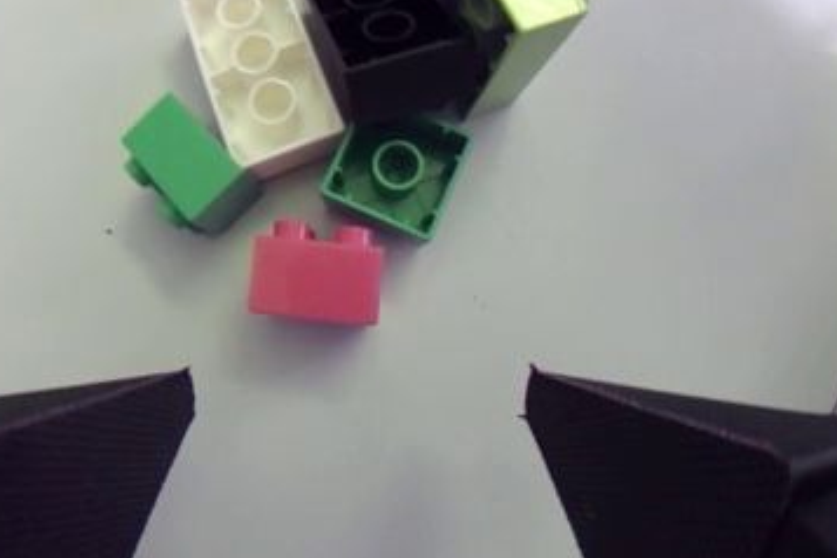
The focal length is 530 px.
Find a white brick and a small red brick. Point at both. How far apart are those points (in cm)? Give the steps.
White brick: pixel (249, 57), depth: about 14.1 cm
Small red brick: pixel (317, 268), depth: about 12.7 cm
Difference across the image: about 6.2 cm
Depth difference = 14.1 - 12.7 = 1.4 cm
Straight-line distance = sqrt(difference across the image^2 + depth difference^2) = sqrt(6.2^2 + 1.4^2) = 6.4 cm
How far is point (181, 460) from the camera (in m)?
0.15
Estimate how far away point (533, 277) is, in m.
0.16
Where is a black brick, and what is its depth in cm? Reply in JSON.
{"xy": [380, 19], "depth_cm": 12.7}
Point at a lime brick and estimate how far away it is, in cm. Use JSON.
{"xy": [516, 1], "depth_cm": 9.8}
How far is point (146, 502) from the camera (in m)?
0.09
